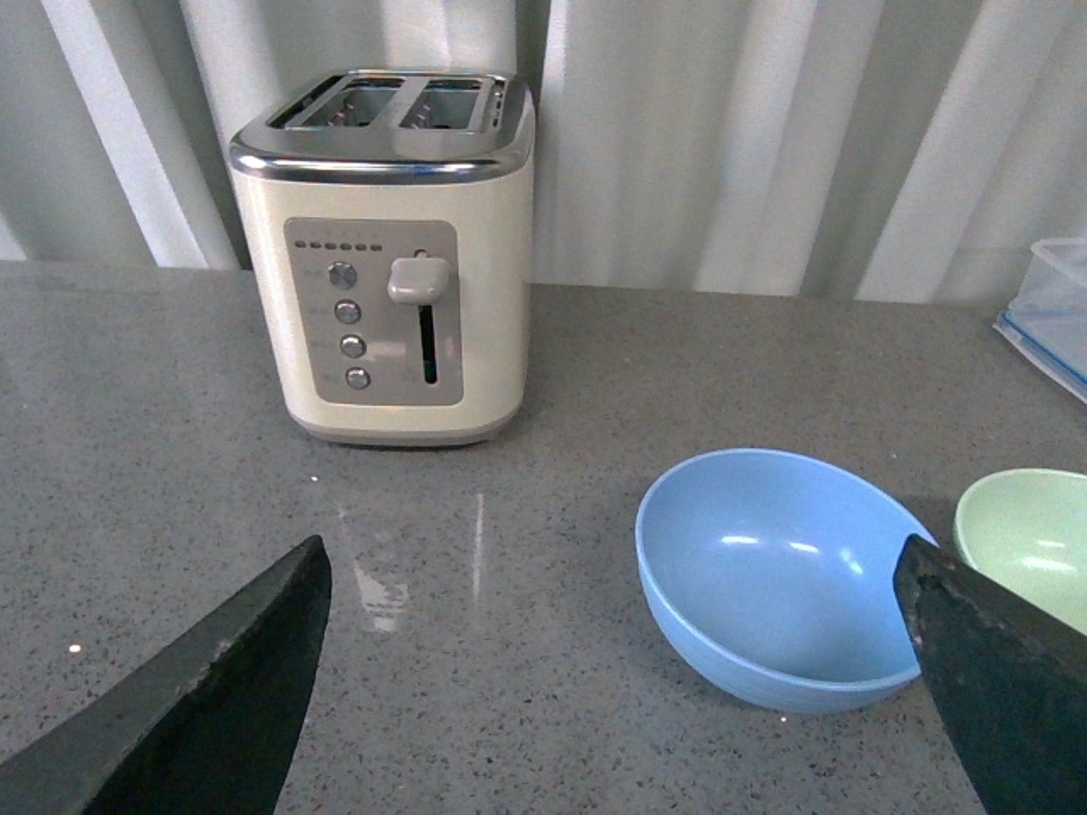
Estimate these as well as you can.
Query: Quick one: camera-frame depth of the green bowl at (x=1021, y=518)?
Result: Somewhere near 345 millimetres.
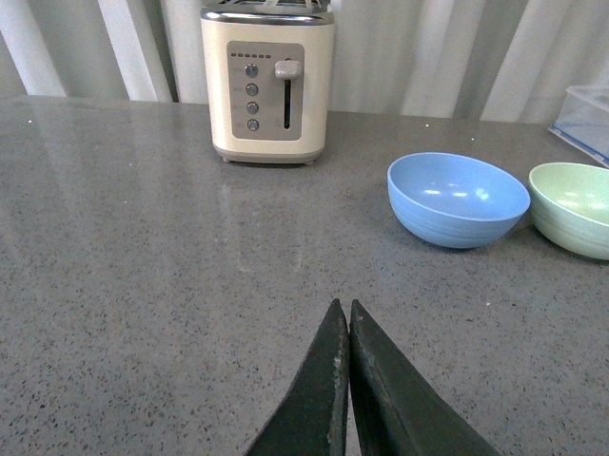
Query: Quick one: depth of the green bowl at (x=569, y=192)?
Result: Somewhere near 422 millimetres.
